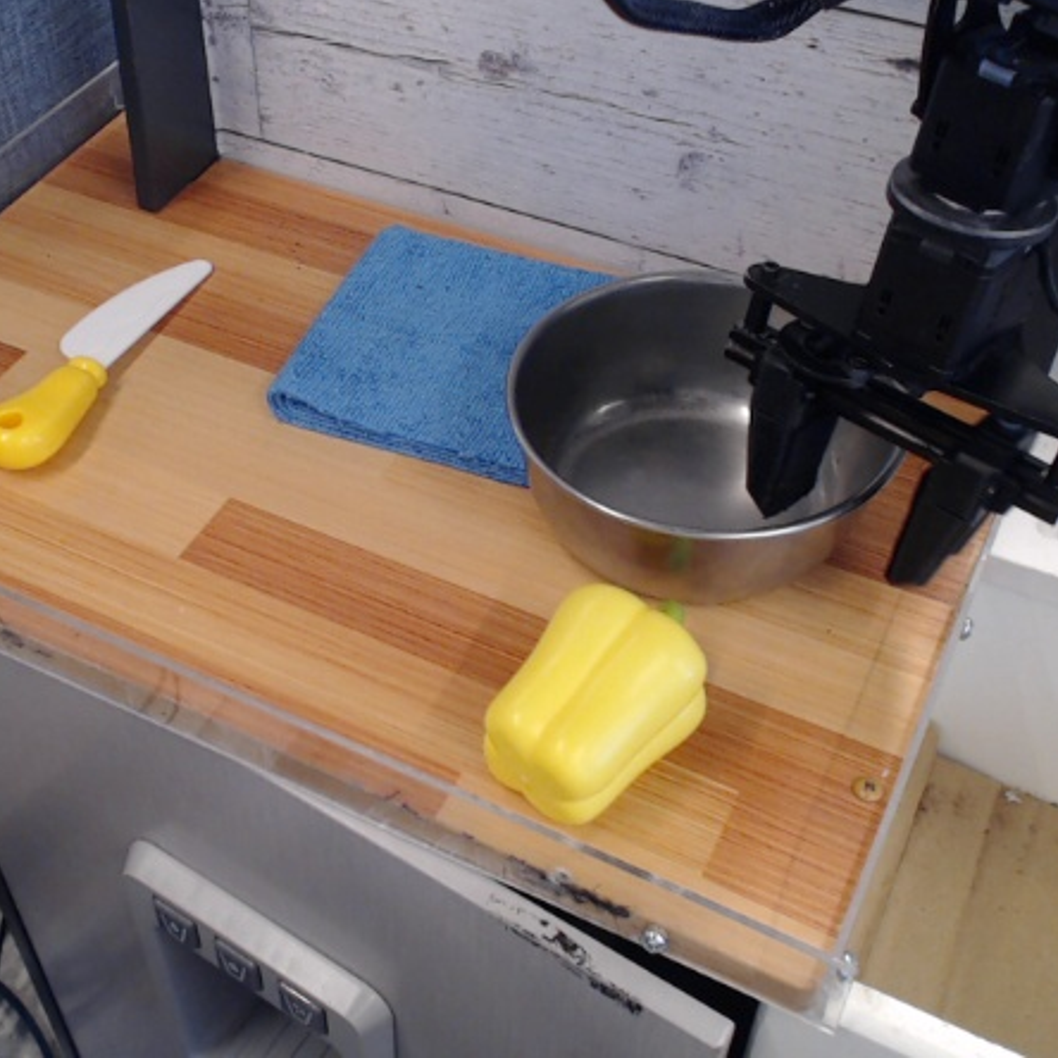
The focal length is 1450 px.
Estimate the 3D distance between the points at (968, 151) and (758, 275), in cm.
7.5
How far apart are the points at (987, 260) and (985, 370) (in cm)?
3.8
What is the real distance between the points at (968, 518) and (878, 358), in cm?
4.8
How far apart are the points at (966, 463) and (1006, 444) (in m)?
0.01
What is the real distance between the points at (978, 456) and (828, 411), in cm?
5.7
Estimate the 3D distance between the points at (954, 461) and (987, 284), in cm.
4.7
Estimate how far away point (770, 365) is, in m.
0.40
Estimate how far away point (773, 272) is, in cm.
40.5
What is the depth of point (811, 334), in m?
0.40
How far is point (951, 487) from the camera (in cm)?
37.6
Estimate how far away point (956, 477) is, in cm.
37.4
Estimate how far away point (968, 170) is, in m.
0.34
